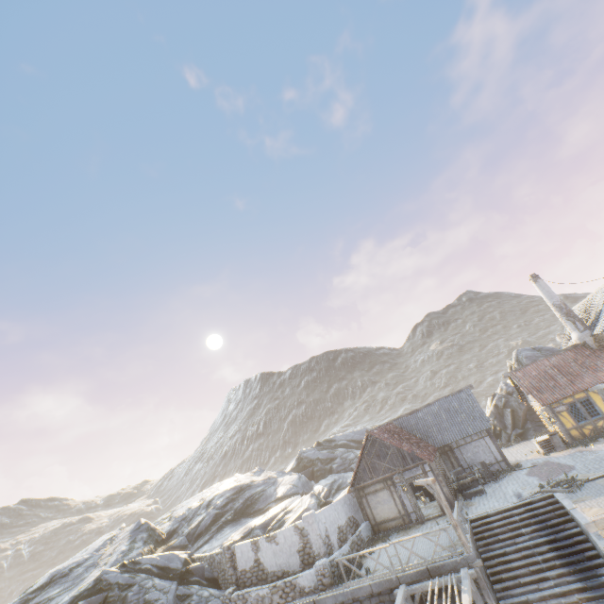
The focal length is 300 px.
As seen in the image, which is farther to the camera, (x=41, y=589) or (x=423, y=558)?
(x=41, y=589)

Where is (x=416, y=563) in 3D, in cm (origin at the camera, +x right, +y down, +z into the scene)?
(517, 1182, 1362)

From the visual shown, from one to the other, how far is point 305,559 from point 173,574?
869cm

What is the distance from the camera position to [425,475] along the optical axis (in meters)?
19.4

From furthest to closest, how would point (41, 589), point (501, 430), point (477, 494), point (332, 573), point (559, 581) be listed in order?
point (501, 430) → point (41, 589) → point (477, 494) → point (332, 573) → point (559, 581)

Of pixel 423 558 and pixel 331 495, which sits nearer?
pixel 423 558

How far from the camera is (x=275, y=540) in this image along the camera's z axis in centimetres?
1780

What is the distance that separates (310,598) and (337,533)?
3.58 metres

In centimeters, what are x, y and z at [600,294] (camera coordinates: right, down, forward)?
(2385, -57, 2411)

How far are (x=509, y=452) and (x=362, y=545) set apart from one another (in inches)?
654

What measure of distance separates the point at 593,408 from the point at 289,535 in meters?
22.1

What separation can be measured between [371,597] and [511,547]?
7053 mm

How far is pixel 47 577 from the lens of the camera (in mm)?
22406

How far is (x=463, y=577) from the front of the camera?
1192 cm

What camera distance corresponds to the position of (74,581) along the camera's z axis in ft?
68.7

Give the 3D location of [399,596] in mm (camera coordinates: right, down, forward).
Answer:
(4028, 12161, 12453)

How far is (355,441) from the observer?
40.5m

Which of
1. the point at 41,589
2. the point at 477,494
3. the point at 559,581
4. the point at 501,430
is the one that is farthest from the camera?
the point at 501,430

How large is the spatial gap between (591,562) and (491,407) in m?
21.2

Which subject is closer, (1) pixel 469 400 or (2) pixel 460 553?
(2) pixel 460 553

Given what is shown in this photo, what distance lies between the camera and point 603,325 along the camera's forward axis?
21172mm

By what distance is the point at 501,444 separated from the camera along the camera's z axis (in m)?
29.4

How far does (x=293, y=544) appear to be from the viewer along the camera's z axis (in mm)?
17297
